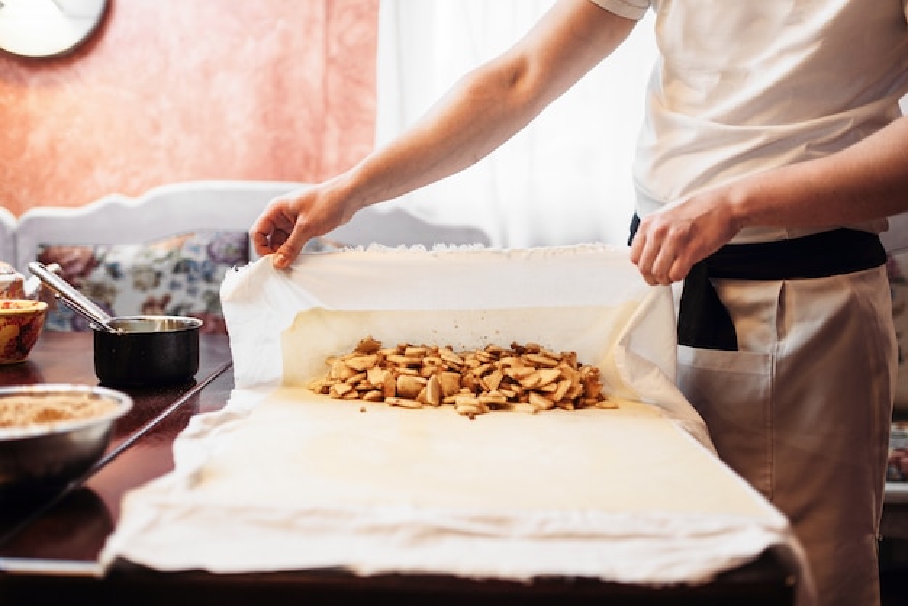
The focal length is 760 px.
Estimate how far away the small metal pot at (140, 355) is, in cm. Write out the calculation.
Opposite edges: (93, 351), (200, 351)
Real span across the view ~ 16.8 cm
Span in the image = 200 - 93 = 107 px
Depth = focal length * real span / span in the image = 760 * 16.8 / 107 = 119.3 cm
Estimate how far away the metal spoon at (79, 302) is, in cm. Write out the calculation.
Opposite edges: (29, 264), (119, 333)
Real span across the view ~ 18.7 cm
Span in the image = sqrt((119 - 29)**2 + (333 - 264)**2) = 113 px
Depth = focal length * real span / span in the image = 760 * 18.7 / 113 = 125.8 cm
